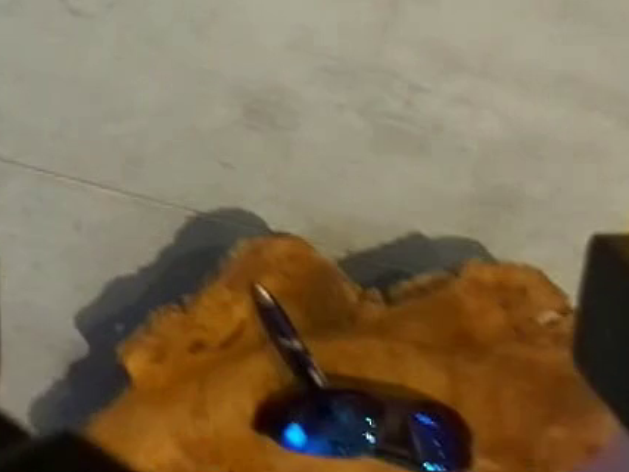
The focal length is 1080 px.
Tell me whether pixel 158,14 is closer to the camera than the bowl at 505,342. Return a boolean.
True

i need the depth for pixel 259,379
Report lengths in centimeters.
65.2 centimeters.

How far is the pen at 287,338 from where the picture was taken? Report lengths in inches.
24.5 inches.

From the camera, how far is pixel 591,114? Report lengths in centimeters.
63.4 centimeters.

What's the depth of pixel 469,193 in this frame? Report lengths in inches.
25.2 inches.

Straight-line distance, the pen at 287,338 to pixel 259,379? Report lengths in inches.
1.7 inches.

